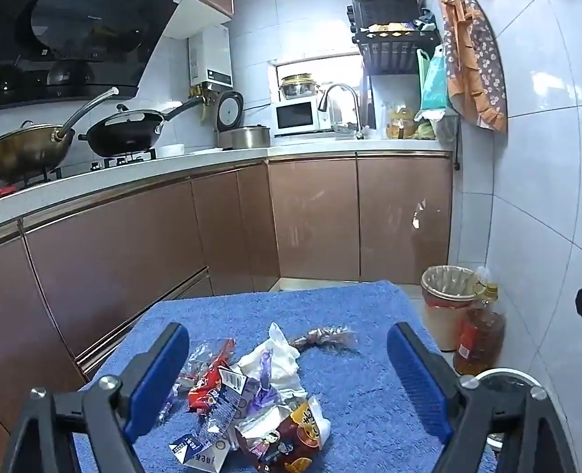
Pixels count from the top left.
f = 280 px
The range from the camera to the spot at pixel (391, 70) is 5 ft.
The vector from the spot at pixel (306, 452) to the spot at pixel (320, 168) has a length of 4 ft.
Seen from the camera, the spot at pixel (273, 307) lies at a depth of 2 ft.
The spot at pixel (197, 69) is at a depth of 5 ft.
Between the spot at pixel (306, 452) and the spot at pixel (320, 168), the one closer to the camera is the spot at pixel (306, 452).
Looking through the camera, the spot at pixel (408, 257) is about 4 ft away.
